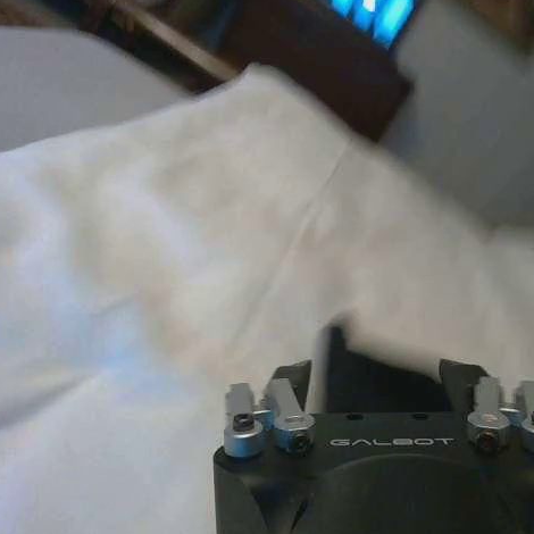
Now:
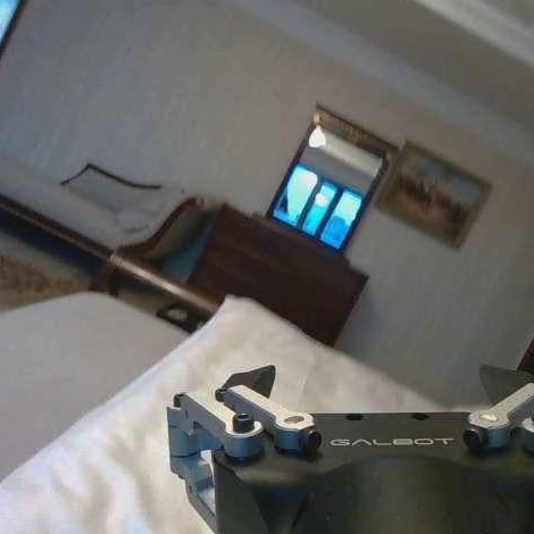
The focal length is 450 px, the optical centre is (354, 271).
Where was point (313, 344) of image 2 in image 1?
[348, 134]
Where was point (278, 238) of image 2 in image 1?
[318, 17]
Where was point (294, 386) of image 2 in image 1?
[322, 167]
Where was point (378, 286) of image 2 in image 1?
[429, 94]
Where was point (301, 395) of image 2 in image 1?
[330, 178]
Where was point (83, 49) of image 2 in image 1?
out of view
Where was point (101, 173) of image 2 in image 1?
out of view
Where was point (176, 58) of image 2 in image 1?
out of view
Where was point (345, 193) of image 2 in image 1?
out of view
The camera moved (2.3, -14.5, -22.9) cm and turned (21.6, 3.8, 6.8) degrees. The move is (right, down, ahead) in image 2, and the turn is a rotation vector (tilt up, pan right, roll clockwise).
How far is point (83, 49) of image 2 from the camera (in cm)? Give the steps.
Same point in image 1: out of view, so can't triangulate
Depth by eye ~ 344.5 cm
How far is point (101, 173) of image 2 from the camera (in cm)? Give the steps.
Same point in image 1: out of view, so can't triangulate
Depth by eye ~ 347.4 cm
